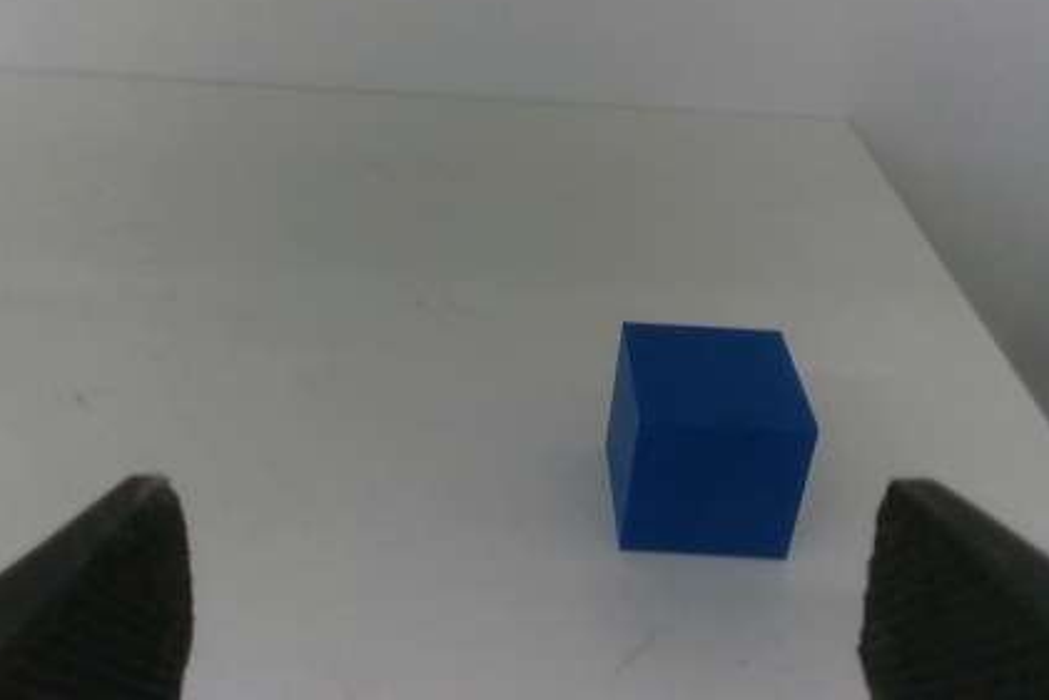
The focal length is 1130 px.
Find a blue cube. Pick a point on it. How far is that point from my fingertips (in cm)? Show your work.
Where the fingertips would meet: at (539, 550), depth ≈ 11.9 cm
Blue cube: at (701, 437), depth ≈ 31.7 cm
Forward = object depth - fingertip depth = 31.7 - 11.9 = 19.8 cm
Right of the fingertips ≈ 5.7 cm
Down from the fingertips ≈ 2.1 cm
Distance = √(forward² + right² + down²) = √(19.8² + 5.7² + 2.1²) = 20.7 cm
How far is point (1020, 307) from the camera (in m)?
0.710
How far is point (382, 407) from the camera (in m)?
0.398
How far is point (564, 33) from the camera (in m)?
0.638
